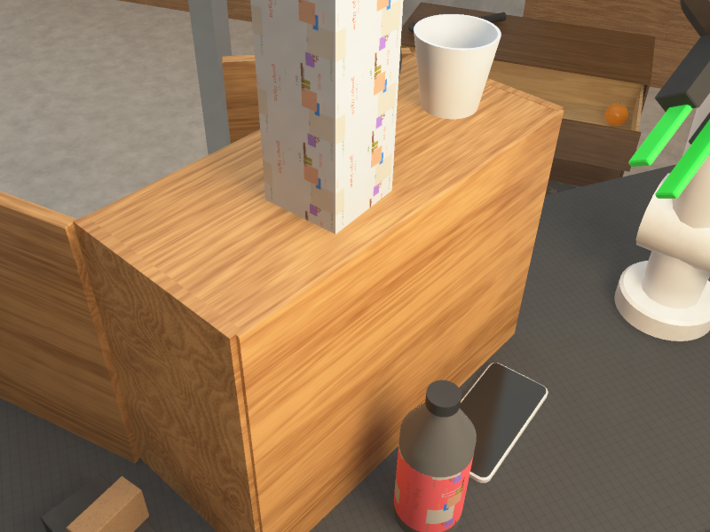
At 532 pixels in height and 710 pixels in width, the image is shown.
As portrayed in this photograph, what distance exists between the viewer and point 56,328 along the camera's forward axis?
687 mm

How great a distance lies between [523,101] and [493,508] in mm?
412

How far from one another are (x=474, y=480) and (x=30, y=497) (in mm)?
453

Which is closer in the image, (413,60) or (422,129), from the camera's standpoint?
(422,129)

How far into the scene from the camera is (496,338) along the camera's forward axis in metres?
0.90

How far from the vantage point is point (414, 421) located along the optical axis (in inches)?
25.81

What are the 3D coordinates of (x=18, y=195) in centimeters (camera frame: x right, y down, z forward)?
(-114.4, -24.0, 253.7)

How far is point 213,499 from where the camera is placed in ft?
2.26

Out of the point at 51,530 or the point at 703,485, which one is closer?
the point at 51,530

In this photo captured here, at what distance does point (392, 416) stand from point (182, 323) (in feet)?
0.98

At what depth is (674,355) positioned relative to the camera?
0.92 meters

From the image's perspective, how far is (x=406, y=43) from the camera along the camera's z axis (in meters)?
2.13

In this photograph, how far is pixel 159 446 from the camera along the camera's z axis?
28.51 inches

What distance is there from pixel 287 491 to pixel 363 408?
10.2 centimetres

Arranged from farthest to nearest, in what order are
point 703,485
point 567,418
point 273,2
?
point 567,418, point 703,485, point 273,2

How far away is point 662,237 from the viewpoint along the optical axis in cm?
87.4

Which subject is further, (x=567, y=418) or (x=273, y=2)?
(x=567, y=418)

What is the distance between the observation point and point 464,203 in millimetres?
662

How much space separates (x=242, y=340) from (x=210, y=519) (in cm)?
30.4

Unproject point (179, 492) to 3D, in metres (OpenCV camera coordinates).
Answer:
(-0.177, 0.229, 0.754)

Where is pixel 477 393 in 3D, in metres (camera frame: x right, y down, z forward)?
(0.141, 0.146, 0.858)

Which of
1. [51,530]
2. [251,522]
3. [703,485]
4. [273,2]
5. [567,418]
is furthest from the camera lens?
[567,418]

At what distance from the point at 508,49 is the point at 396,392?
1609 mm
